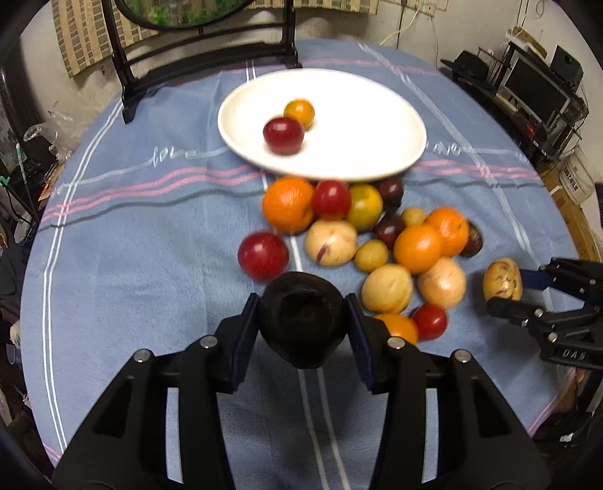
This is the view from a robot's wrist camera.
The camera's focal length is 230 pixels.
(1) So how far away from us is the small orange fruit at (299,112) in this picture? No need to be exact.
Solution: 233 mm
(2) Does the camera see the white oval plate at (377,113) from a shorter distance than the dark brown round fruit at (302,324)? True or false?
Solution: false
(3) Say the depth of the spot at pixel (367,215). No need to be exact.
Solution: 182 mm
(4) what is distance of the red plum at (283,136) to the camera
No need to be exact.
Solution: 209 mm
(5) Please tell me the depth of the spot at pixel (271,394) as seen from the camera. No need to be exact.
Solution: 135 mm
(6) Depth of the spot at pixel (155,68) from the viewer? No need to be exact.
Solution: 295 mm
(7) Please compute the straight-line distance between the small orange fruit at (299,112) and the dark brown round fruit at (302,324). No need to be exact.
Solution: 225 mm
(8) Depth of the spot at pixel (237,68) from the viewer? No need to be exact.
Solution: 378 mm
